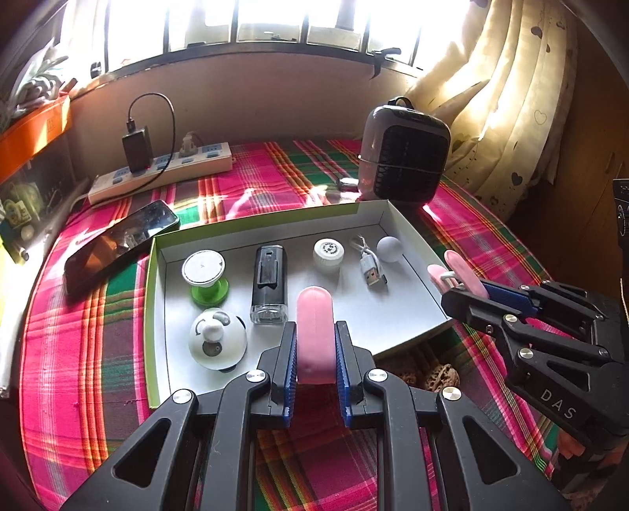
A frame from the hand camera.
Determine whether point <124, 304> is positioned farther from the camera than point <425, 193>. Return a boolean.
False
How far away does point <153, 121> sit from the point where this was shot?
34.0 cm
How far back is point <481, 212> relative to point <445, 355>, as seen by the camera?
18.4 cm
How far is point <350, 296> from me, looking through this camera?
20.5 cm
